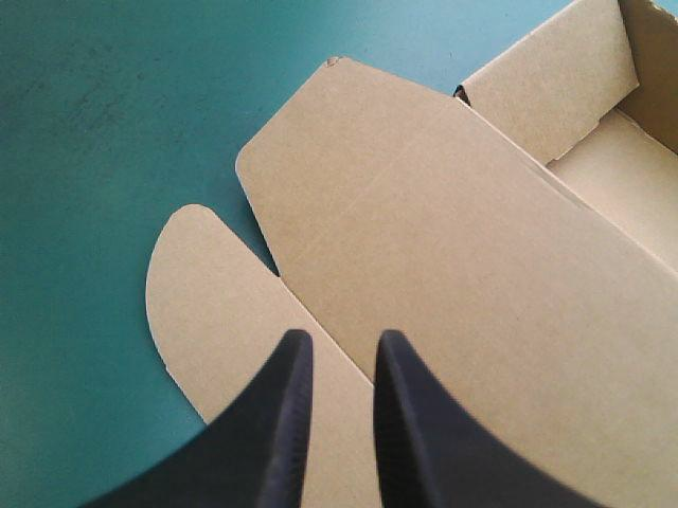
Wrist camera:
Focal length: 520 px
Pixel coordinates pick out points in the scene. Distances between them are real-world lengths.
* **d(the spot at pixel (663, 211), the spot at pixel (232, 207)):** 36.0 cm
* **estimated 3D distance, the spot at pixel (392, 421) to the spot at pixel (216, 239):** 31.6 cm
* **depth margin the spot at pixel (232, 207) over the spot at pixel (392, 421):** 33.4 cm
